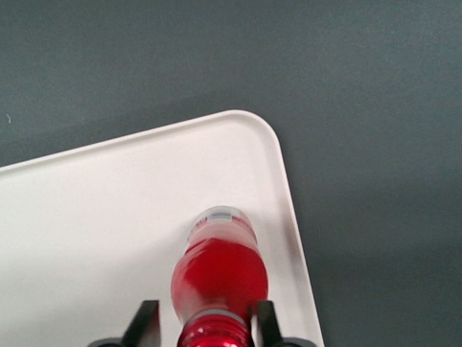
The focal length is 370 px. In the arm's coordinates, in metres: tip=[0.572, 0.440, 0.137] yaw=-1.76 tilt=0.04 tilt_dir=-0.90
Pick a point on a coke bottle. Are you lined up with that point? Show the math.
Coke bottle: pixel (215, 273)
Going straight down, the gripper lands at: (202, 319)
Offset right in the picture ~ 0.005 m
Offset up in the picture ~ 0.016 m
Picture right, in the arm's axes = (cos(yaw), sin(yaw)) = (cos(-1.76), sin(-1.76)) = (-0.188, -0.982)
Picture up, in the arm's axes = (-sin(yaw), cos(yaw)) = (0.982, -0.188)
Move = offset right * picture right + offset up * picture up = 0.005 * (-0.188, -0.982) + 0.016 * (0.982, -0.188) = (0.015, -0.008) m
Target = tip + move = (0.572, 0.440) + (0.015, -0.008) = (0.587, 0.432) m
Length of the move = sqrt(0.015**2 + (-0.008)**2) = 0.017 m
Lined up (within 0.02 m)? 0.017 < 0.02, so yes
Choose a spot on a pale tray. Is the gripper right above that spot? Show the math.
Pale tray: pixel (59, 241)
Going straight down, the gripper lands at: (202, 319)
Offset right in the picture ~ -0.124 m
Offset up in the picture ~ 0.002 m
Picture right, in the arm's axes = (cos(yaw), sin(yaw)) = (cos(-1.76), sin(-1.76)) = (-0.188, -0.982)
Picture up, in the arm's axes = (-sin(yaw), cos(yaw)) = (0.982, -0.188)
Move = offset right * picture right + offset up * picture up = -0.124 * (-0.188, -0.982) + 0.002 * (0.982, -0.188) = (0.025, 0.121) m
Target = tip + move = (0.572, 0.440) + (0.025, 0.121) = (0.597, 0.561) m
Length of the move = sqrt(0.025**2 + 0.121**2) = 0.124 m
Lined up (within 0.02 m)? 0.124 >= 0.02, so no
